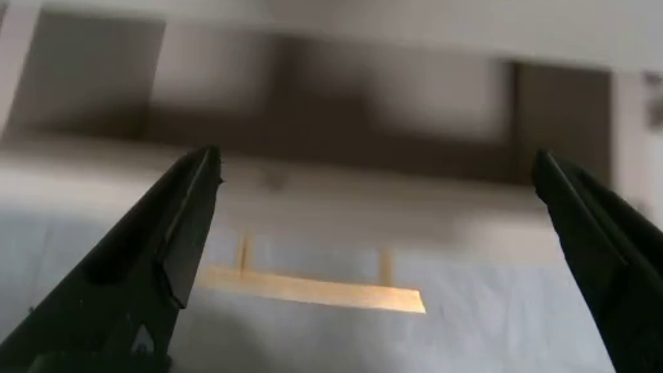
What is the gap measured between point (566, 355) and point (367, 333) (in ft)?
0.988

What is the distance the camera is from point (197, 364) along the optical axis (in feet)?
2.081

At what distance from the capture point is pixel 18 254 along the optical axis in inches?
26.25

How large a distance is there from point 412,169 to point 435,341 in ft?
1.227

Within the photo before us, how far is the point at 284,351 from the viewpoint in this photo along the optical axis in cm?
63.0

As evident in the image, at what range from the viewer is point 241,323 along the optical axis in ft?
2.090

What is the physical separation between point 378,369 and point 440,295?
143 mm

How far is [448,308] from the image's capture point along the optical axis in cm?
63.1

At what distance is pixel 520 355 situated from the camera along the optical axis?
0.621 metres

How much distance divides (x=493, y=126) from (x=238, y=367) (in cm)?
50.4

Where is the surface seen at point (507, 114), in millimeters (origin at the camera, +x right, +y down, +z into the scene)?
(152, -62, 354)

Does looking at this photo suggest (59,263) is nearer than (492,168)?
No

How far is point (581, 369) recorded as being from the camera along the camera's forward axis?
24.36 inches

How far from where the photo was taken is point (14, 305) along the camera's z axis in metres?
0.659

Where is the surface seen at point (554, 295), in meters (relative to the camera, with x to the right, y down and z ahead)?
(0.343, 0.167, 0.634)

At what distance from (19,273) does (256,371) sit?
0.395 m

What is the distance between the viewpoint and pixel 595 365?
62.0 centimetres

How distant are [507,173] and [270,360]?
456 millimetres

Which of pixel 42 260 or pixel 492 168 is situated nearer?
pixel 492 168

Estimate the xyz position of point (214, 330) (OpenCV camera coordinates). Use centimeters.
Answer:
(-17.4, 21.3, 63.8)
